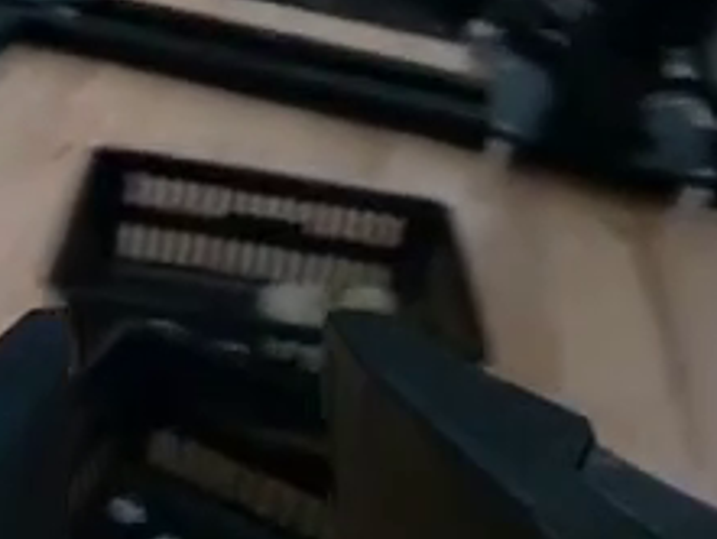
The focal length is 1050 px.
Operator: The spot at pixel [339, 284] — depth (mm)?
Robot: 469 millimetres.
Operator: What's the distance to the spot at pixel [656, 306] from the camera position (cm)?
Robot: 54.5 centimetres.
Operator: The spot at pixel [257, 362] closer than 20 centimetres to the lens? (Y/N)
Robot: N.
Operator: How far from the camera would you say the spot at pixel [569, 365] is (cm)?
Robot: 48.6 centimetres.
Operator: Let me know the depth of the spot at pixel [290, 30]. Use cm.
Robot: 75.2 centimetres.
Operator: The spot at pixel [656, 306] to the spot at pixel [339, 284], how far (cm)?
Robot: 16.6 centimetres.
